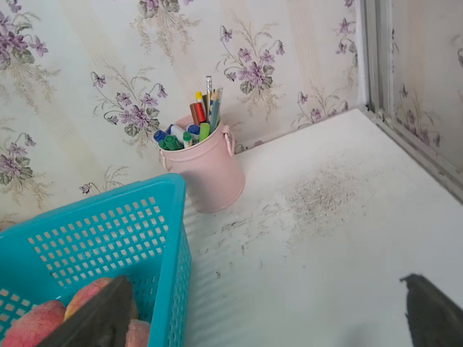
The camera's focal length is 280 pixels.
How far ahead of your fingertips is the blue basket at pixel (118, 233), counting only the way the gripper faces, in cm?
19.9 cm.
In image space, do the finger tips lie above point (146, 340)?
Yes.
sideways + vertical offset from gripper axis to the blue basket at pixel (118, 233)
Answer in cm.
19.0 cm left / 17.7 cm down.
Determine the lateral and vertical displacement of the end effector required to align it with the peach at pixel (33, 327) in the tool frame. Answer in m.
0.232 m left / 0.196 m down.
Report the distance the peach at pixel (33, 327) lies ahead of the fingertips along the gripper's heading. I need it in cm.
10.1 cm.
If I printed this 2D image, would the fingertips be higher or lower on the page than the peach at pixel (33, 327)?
Higher.
